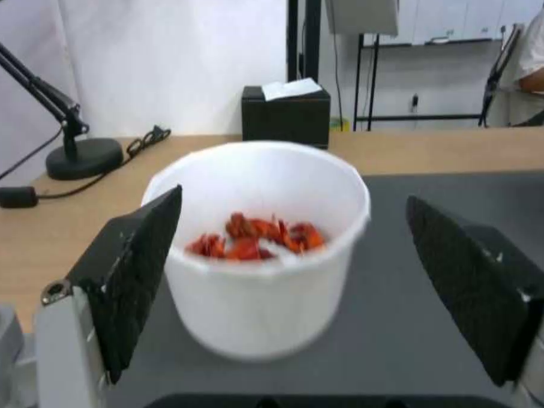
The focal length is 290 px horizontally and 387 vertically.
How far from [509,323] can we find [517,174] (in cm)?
68.1

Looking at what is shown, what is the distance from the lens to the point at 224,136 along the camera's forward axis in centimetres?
78.5

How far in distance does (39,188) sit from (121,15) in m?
0.359

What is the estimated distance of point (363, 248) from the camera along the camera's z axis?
0.406m

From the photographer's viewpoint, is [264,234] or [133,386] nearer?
[133,386]

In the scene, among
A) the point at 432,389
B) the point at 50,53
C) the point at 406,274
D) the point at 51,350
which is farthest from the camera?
the point at 50,53

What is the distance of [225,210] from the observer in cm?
39.5

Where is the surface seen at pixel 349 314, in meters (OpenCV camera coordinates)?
(0.084, 0.089, 0.317)

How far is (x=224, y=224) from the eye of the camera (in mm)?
393

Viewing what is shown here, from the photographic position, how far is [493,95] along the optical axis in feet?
6.381

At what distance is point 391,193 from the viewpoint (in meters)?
0.530

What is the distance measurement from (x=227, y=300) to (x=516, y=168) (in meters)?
0.679

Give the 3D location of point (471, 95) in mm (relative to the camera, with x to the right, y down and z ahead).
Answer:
(2101, -859, 3077)

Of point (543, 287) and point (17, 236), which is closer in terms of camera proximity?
point (543, 287)

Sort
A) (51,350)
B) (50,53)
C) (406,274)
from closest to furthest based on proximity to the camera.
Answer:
(51,350) → (406,274) → (50,53)

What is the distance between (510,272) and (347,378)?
211 mm

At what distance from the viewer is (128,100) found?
0.760 m

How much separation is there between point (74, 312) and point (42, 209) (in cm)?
54.3

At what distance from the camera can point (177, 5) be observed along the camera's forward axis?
2.287 ft

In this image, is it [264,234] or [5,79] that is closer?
[264,234]

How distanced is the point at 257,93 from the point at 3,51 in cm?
48.7

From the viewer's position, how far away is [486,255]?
0.084 meters

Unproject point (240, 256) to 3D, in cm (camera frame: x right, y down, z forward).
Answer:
(-3.6, 4.4, 32.9)
